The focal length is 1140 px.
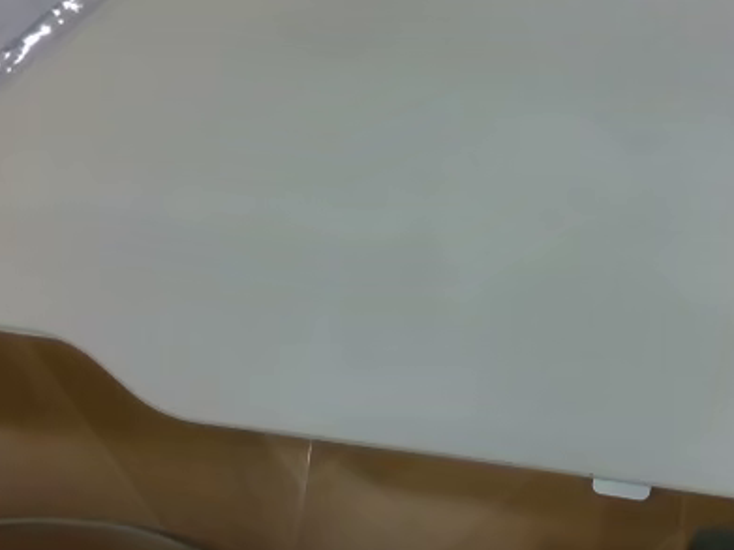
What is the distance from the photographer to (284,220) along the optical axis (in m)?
0.44

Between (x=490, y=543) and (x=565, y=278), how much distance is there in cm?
81.4

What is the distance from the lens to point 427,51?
445mm

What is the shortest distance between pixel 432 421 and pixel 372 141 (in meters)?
0.11

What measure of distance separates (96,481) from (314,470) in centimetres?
22.9

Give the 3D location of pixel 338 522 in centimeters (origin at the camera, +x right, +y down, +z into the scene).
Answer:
(-2.9, 26.1, 120.4)

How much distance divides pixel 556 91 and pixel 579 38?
0.02 m

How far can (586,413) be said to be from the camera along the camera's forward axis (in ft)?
1.38

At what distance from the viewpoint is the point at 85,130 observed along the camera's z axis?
45.0 cm

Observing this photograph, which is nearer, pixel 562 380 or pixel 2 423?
pixel 562 380

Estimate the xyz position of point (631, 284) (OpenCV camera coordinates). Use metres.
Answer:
(0.100, 0.004, 0.425)

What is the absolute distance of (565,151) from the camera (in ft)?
1.43

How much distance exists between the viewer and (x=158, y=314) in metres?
0.44

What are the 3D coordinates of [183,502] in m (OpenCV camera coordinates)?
(-0.193, 0.240, 1.219)

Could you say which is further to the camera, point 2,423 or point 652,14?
point 2,423

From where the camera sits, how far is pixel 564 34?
0.44 m

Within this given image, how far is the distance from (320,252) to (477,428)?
0.294ft

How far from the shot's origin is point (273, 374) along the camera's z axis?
16.96 inches

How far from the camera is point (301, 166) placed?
44.1 cm

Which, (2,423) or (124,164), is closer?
(124,164)

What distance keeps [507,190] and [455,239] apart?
0.03m
